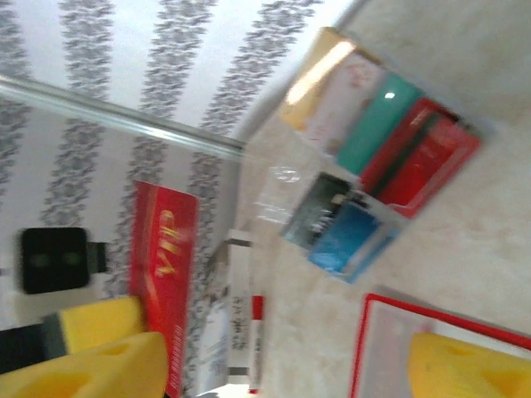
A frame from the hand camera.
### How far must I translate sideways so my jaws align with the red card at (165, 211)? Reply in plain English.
It comes to 2.0 inches to the left.

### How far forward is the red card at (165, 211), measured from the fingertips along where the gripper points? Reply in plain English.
2.6 inches ahead.

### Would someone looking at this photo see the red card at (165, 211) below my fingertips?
No.

